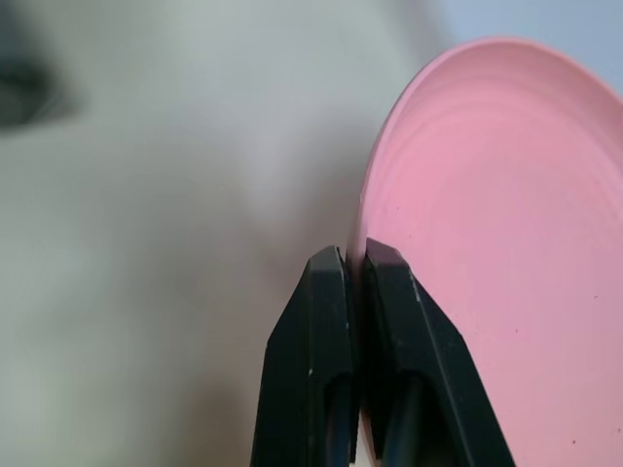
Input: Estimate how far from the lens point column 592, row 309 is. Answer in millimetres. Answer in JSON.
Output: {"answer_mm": 159}
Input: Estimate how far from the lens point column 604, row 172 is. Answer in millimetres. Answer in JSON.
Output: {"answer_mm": 186}
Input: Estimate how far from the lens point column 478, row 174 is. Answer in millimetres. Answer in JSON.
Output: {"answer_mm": 149}
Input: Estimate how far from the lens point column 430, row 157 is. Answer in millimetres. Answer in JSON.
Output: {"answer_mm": 138}
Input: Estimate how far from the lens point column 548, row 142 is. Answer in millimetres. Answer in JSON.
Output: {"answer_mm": 173}
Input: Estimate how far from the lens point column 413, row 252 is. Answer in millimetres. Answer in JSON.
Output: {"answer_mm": 122}
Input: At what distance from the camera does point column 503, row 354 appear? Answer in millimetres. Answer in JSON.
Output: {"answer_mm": 129}
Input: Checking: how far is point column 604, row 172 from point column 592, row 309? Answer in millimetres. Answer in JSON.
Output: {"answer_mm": 72}
